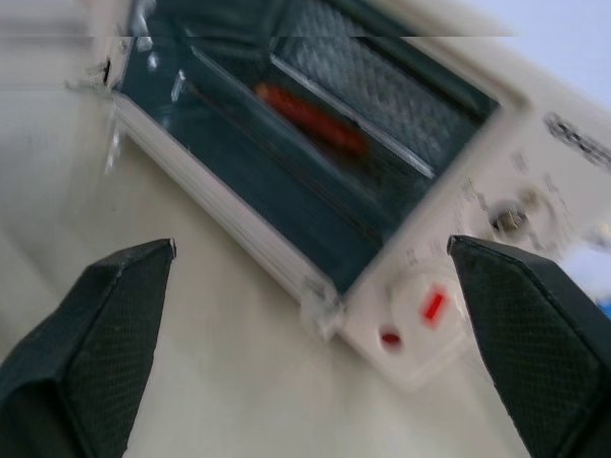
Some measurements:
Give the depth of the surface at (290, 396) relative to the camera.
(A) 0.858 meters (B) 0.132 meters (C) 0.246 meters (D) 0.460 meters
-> C
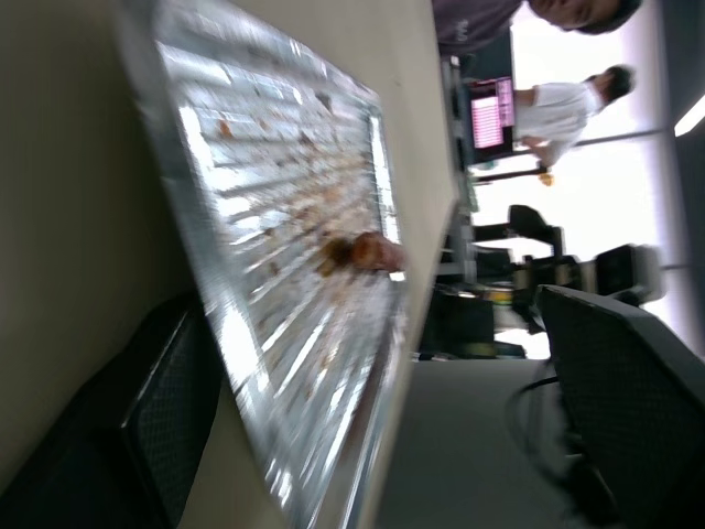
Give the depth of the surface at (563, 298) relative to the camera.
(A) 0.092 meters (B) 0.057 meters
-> A
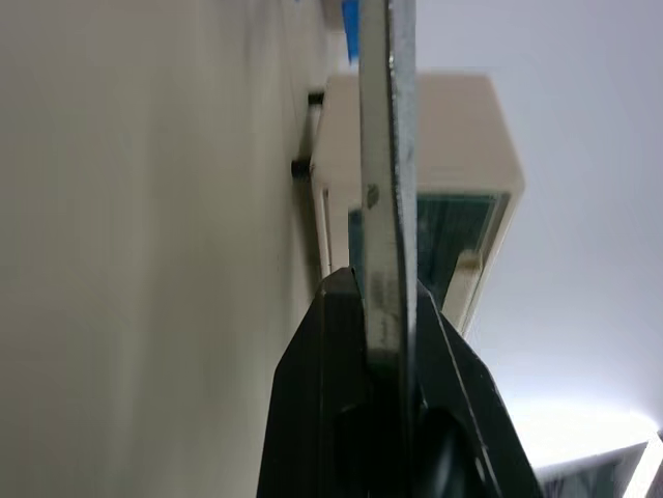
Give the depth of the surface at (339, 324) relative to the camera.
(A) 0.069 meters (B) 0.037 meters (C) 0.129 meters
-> A
